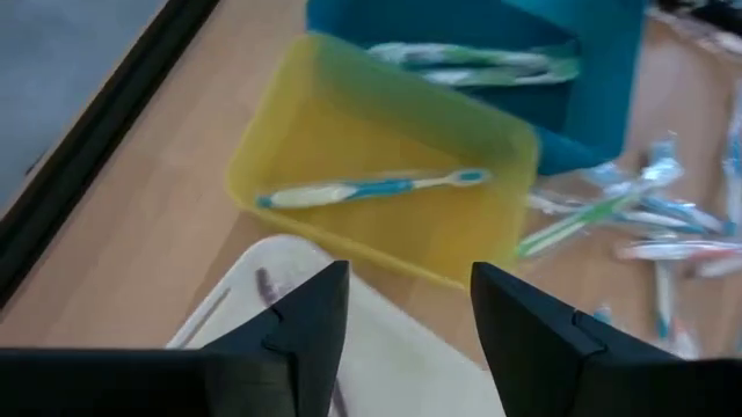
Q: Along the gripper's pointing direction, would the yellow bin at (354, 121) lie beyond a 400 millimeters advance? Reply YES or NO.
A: NO
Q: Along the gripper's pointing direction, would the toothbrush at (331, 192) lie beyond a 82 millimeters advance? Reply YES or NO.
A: YES
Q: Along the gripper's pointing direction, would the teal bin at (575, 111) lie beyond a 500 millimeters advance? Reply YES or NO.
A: NO
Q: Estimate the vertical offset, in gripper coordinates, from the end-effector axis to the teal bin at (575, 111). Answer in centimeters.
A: Up by 2.5 centimeters
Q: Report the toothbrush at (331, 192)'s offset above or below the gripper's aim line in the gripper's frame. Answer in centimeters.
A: Down by 2.4 centimeters
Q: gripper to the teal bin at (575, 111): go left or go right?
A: Right
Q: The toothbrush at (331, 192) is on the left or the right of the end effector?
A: Left
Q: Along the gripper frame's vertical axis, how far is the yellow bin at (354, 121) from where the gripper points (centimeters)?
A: Up by 2.1 centimeters
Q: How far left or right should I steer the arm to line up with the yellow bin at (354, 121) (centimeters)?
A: Left by 2.8 centimeters
